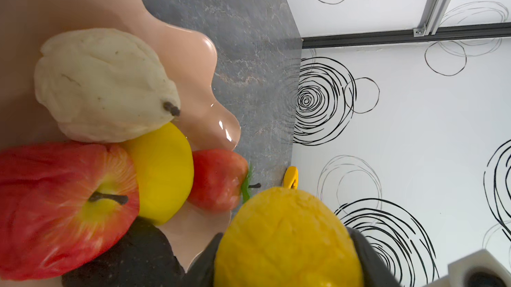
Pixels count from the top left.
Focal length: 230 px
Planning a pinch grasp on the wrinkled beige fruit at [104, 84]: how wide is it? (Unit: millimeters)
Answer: Approximately 72 mm.
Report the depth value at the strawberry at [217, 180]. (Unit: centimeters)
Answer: Approximately 22 cm.
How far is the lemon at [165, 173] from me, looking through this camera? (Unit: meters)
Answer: Approximately 0.18 m.
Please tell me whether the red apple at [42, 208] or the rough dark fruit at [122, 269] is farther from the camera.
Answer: The rough dark fruit.
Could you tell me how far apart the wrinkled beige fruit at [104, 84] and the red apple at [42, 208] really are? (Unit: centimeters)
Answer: Approximately 6 cm.
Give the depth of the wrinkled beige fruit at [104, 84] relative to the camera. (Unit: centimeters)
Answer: Approximately 12 cm.
